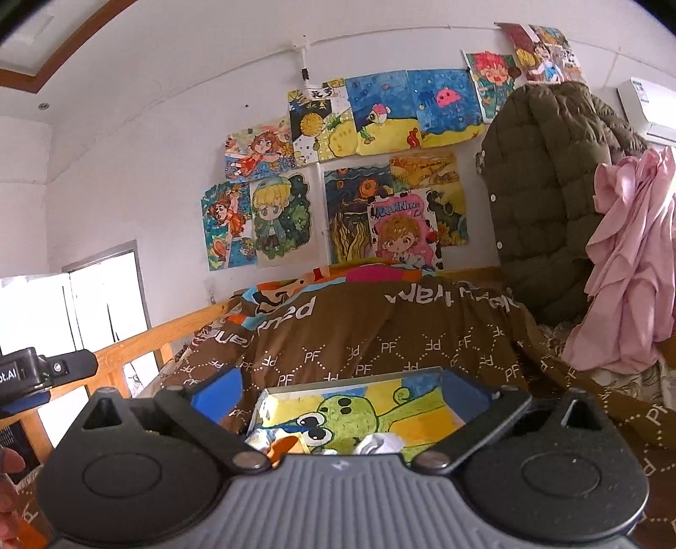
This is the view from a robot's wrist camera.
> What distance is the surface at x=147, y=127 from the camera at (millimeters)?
1279 millimeters
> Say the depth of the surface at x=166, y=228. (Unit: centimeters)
133.6 centimeters
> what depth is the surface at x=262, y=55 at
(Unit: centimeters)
110.2 centimeters
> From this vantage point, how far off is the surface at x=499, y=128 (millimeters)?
724 millimeters
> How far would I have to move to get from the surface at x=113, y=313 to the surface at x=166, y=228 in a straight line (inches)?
28.6 inches
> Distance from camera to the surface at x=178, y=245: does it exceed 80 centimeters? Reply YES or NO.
YES
